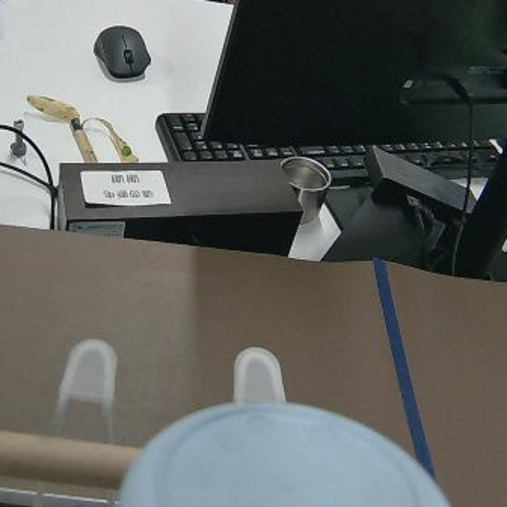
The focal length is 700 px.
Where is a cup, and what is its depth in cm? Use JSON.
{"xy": [308, 175], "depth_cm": 76.4}
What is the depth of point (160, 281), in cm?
52.2
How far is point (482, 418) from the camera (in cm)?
47.4
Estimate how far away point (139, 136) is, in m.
0.838
